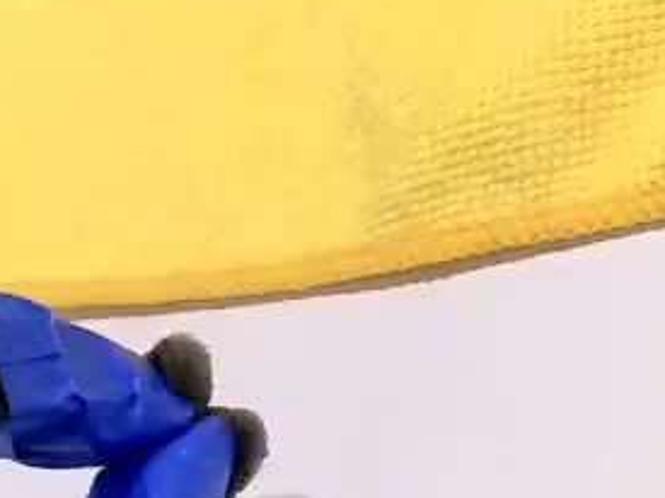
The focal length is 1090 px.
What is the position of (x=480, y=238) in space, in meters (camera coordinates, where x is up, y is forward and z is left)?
(0.001, 0.143, -0.019)

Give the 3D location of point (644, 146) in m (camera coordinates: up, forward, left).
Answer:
(0.012, 0.134, -0.038)

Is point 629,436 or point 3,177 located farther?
point 3,177

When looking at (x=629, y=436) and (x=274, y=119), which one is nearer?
(x=629, y=436)

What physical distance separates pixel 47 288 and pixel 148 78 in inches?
1.62

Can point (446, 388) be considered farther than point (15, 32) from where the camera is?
No

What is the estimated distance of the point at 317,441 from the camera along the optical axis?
0.147m

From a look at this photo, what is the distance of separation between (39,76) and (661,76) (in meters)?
0.123

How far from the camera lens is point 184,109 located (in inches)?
7.34

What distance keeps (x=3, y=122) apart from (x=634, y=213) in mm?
130

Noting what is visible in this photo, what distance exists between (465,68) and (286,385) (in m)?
0.050

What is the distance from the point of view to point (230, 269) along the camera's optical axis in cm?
16.6

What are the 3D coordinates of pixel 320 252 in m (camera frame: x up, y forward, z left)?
(-0.001, 0.157, 0.002)

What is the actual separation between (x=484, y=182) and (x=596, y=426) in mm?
36

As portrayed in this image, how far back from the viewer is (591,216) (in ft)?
0.444

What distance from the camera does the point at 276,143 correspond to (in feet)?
0.561

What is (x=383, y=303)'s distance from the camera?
5.91 inches

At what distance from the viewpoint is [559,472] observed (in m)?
0.128

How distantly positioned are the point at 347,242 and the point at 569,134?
34 mm

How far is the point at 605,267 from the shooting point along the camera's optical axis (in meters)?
0.134

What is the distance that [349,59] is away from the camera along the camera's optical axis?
0.168m
